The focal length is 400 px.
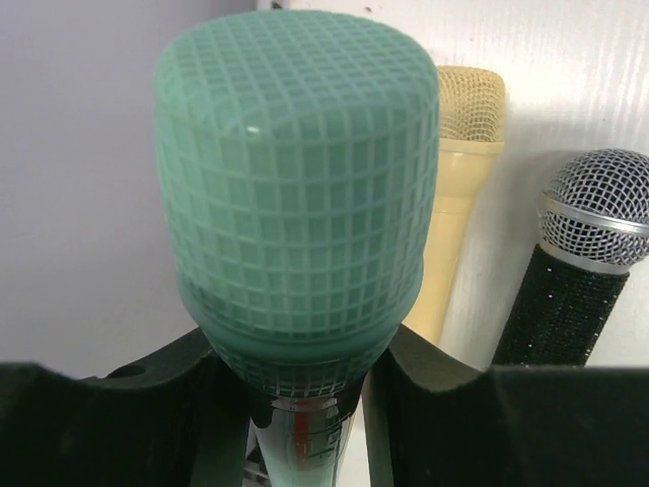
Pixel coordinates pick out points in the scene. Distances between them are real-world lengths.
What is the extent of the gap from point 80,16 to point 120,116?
44 millimetres

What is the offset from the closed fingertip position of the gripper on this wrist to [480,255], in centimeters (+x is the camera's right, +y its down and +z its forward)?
(9.2, -1.5, 7.4)

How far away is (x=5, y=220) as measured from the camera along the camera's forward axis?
160 mm

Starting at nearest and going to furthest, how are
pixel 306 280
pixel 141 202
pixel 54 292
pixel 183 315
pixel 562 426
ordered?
pixel 562 426, pixel 306 280, pixel 54 292, pixel 141 202, pixel 183 315

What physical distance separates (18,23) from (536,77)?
22.6 centimetres

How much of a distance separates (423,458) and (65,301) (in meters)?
0.19

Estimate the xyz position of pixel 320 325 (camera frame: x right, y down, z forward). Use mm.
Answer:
(-1, 13, 67)

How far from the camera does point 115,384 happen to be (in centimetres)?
6.2

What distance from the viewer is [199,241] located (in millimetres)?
61

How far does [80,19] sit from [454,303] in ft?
0.78

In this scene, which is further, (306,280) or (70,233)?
(70,233)

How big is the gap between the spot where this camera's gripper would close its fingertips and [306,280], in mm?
89

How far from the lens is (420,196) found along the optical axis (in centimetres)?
6.4

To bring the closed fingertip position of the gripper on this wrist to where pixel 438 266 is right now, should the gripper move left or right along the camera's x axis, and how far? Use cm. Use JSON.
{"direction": "right", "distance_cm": 6.2}

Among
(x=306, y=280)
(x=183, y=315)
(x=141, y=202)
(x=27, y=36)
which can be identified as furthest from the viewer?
(x=183, y=315)

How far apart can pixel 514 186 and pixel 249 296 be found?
185mm

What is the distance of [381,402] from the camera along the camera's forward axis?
7.3 centimetres

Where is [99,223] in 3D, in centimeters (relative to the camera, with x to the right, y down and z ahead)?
(-11.4, -1.2, 19.7)

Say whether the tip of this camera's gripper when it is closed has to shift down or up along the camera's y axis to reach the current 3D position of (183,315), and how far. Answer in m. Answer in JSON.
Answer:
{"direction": "down", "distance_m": 0.025}

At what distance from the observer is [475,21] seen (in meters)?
0.20

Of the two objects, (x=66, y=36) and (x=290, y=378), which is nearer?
(x=290, y=378)

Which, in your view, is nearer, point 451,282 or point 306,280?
point 306,280

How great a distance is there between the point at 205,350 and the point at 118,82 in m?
0.17

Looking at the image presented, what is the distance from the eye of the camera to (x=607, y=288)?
0.550 ft

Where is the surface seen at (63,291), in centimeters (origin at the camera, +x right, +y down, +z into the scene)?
(-12.5, 2.0, 18.6)

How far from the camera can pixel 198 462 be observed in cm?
7.1

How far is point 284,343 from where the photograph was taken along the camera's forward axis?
70mm
